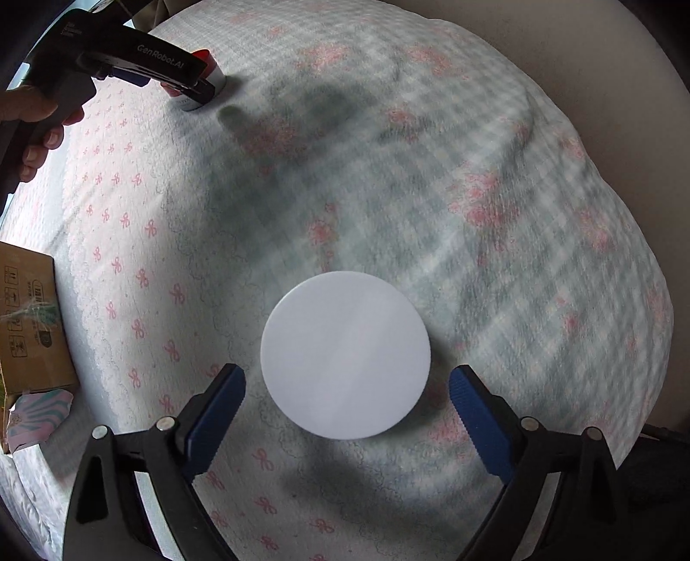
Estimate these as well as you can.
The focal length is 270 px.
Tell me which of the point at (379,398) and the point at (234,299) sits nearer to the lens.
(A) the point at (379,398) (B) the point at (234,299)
(A)

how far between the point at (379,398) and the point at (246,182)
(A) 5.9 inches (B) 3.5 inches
(A)

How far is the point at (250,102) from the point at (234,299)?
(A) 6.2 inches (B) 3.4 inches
(A)

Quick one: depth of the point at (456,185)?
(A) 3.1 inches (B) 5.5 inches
(B)

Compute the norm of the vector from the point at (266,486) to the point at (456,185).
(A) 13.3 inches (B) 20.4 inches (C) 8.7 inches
(C)

